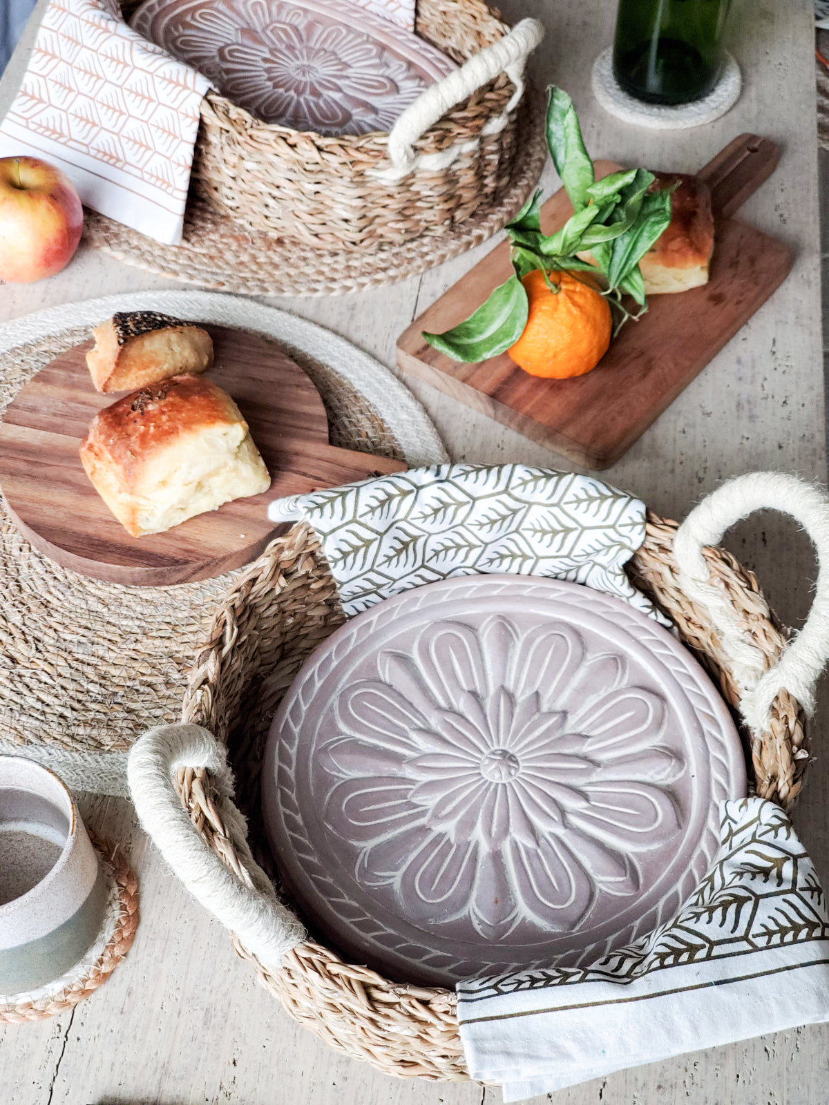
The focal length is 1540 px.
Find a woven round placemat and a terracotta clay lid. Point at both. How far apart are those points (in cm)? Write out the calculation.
Woven round placemat: pixel (309, 264), depth ~ 99.8 cm
Terracotta clay lid: pixel (497, 780), depth ~ 76.9 cm
Difference across the image ~ 32.1 cm
Depth difference = 99.8 - 76.9 = 22.9 cm
Total distance = sqrt(difference across the image**2 + depth difference**2) = sqrt(32.1**2 + 22.9**2) = 39.4 cm
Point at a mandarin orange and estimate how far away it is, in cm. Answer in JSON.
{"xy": [563, 326], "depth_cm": 88.8}
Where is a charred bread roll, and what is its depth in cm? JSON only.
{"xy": [171, 453], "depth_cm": 82.4}
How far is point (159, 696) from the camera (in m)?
0.818
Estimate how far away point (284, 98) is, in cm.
105.3
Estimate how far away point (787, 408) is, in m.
0.954
